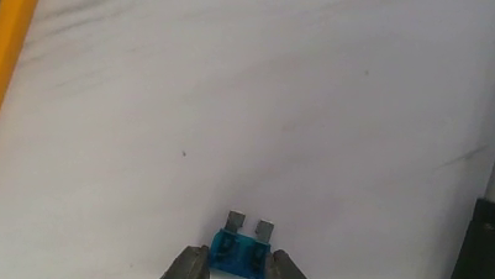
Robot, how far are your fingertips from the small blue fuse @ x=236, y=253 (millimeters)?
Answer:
4 millimeters
